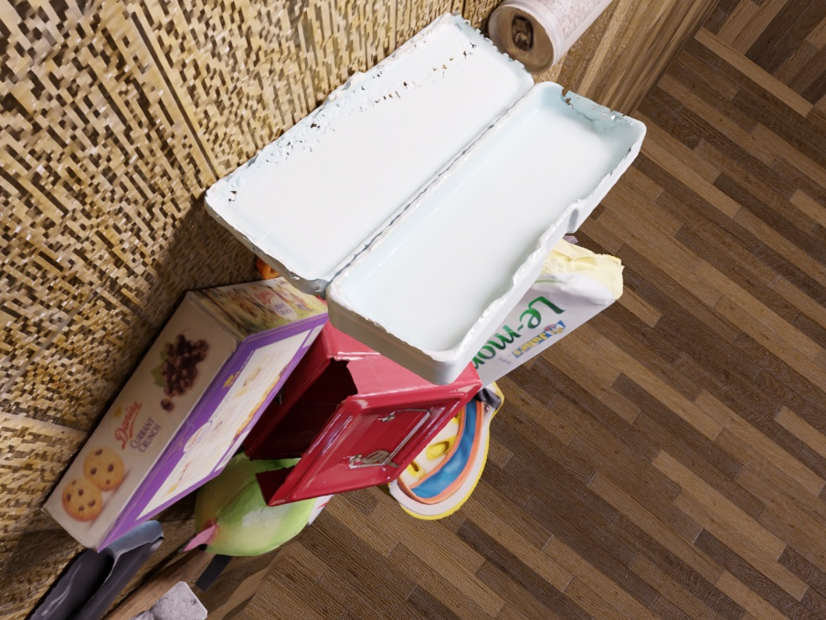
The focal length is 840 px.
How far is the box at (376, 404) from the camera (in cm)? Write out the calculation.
Endpoints: (267, 504), (474, 368)
Actual size ≈ 18.5 cm
Apparent size = √((474 - 267)² + (504 - 368)²) = 248 px
Distance = focal length × actual size / apparent size = 840 × 18.5 / 248 = 62.7 cm
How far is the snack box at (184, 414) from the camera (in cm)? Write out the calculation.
Endpoints: (278, 278), (86, 548)
Actual size ≈ 19.2 cm
Apparent size = √((278 - 86)² + (548 - 278)²) = 331 px
Distance = focal length × actual size / apparent size = 840 × 19.2 / 331 = 48.7 cm
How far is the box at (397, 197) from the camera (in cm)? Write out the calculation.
Endpoints: (555, 83), (349, 336)
Actual size ≈ 15.6 cm
Apparent size = √((555 - 349)² + (336 - 83)²) = 326 px
Distance = focal length × actual size / apparent size = 840 × 15.6 / 326 = 40.2 cm
